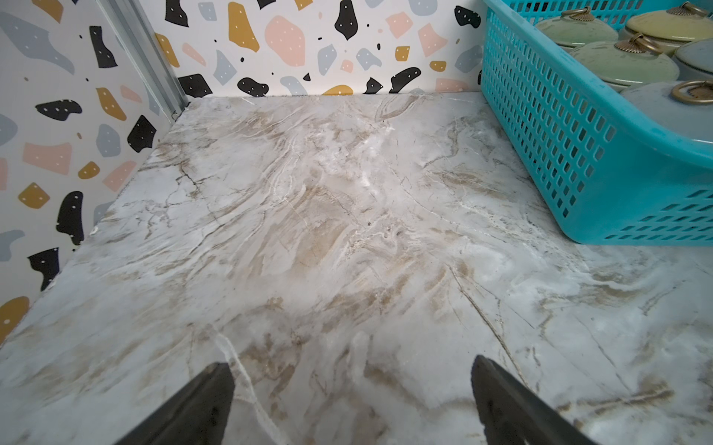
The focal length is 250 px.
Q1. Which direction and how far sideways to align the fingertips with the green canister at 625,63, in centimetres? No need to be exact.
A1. 22 cm right

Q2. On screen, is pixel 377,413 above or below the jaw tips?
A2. below

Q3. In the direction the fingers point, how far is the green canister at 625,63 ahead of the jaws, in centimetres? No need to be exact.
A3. 17 cm

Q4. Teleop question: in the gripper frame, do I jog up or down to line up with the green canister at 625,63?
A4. up

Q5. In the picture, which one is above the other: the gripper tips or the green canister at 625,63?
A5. the green canister at 625,63

